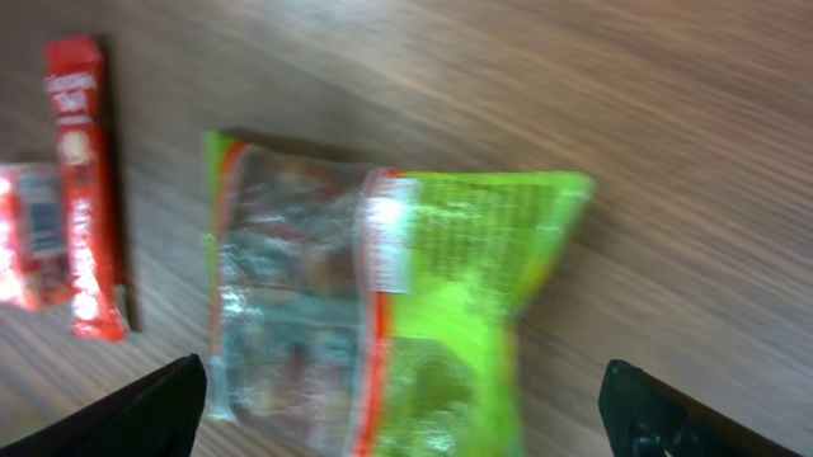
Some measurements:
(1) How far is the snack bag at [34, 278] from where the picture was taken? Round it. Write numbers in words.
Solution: Twenty-one centimetres
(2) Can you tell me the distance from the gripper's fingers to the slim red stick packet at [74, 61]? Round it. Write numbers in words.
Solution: Twenty-three centimetres
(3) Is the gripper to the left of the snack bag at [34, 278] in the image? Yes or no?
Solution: No
